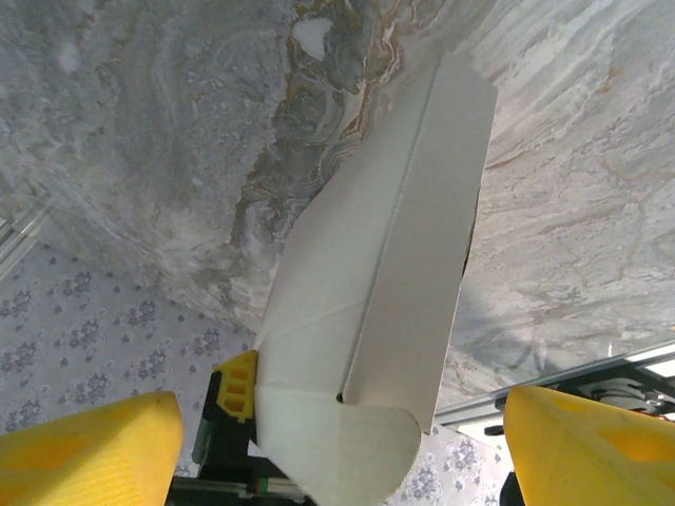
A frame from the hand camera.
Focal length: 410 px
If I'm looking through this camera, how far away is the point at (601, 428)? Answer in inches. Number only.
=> 3
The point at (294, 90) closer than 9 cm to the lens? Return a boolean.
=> false
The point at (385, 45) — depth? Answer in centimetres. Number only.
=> 18
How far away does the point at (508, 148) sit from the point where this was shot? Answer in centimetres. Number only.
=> 20
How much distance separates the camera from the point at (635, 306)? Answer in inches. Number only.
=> 11
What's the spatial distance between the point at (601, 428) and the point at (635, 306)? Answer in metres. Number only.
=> 0.25
